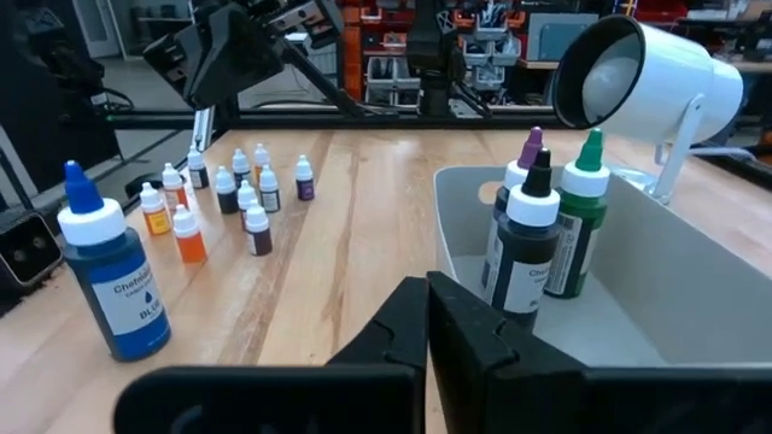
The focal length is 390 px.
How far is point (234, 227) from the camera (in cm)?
37.9
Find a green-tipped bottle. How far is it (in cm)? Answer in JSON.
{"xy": [585, 172], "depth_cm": 24.4}
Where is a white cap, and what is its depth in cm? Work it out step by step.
Pixel: (186, 224)
Endpoints: (178, 205), (189, 237)
Size in the image = sqrt((189 - 178)^2 + (237 - 205)^2) = 34 px
Real size ≈ 2.7 cm
Distance from the camera = focal length * real size / size in the image = 390 * 2.7 / 34 = 31.0 cm
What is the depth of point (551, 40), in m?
2.04
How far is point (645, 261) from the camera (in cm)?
25.1
